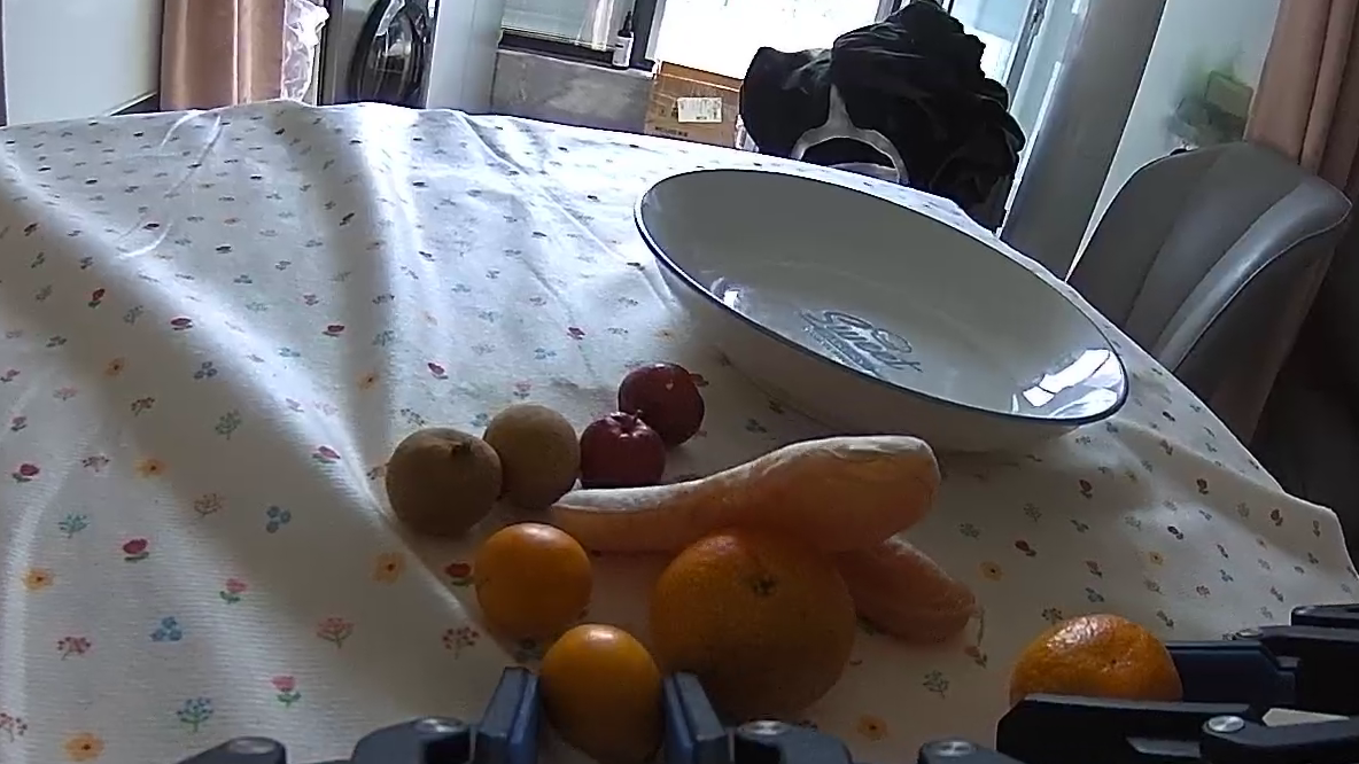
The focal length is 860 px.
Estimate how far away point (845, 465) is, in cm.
16.8
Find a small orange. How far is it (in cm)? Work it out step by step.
Location: (535, 574)
Endpoints: (473, 582), (592, 582)
Apparent span = 592 - 473 = 119 px
True span ≈ 2.6 cm
Distance from the camera = focal length × true span / apparent span = 860 × 2.6 / 119 = 18.8 cm
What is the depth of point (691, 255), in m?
0.333
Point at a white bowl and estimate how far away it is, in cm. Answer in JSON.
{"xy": [879, 314], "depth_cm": 36.1}
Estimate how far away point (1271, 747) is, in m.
0.101
